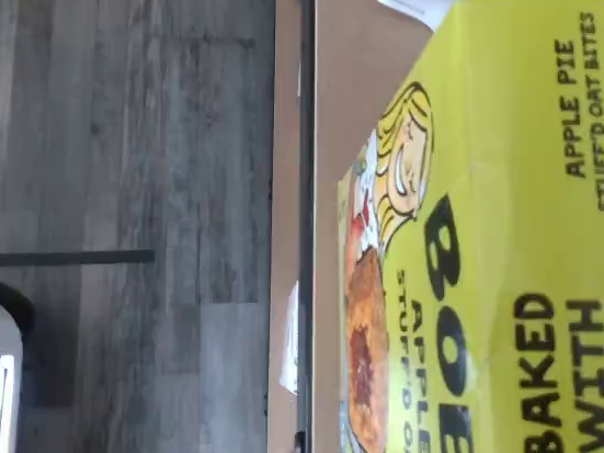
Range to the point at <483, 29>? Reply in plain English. In this image, the depth of the point at <483, 29> is roughly 13.1cm.
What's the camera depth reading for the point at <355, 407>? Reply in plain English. The depth of the point at <355, 407> is 22.2cm.
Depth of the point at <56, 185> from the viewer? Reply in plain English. The camera is separated from the point at <56, 185> by 99.6cm.
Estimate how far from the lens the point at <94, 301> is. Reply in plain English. The distance from the camera to the point at <94, 301> is 96.4cm.
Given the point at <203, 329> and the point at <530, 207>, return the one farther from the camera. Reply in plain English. From the camera's viewpoint, the farther of the point at <203, 329> and the point at <530, 207> is the point at <203, 329>.
